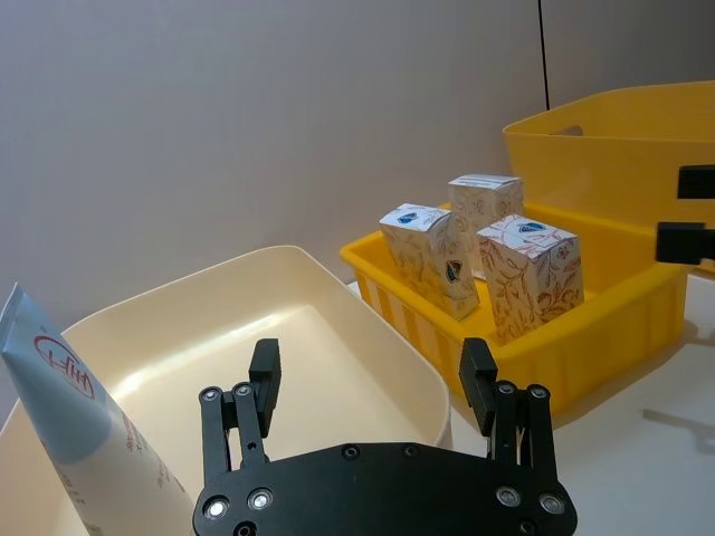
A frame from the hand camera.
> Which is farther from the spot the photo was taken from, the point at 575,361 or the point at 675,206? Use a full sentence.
Looking at the point at 575,361 and the point at 675,206, the one further back is the point at 675,206.
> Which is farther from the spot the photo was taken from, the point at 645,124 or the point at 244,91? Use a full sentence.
Looking at the point at 645,124 and the point at 244,91, the one further back is the point at 645,124.
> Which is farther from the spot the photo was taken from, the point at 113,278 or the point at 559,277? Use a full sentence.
Looking at the point at 113,278 and the point at 559,277, the one further back is the point at 113,278.
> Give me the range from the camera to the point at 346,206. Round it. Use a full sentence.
In this image, the depth of the point at 346,206 is roughly 50cm.
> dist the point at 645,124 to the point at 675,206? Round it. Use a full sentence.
The actual distance between the point at 645,124 and the point at 675,206 is close to 25cm.
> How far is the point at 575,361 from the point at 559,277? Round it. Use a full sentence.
The point at 575,361 and the point at 559,277 are 5cm apart.
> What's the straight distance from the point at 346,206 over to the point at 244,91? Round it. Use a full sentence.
The point at 346,206 and the point at 244,91 sit about 16cm from each other.
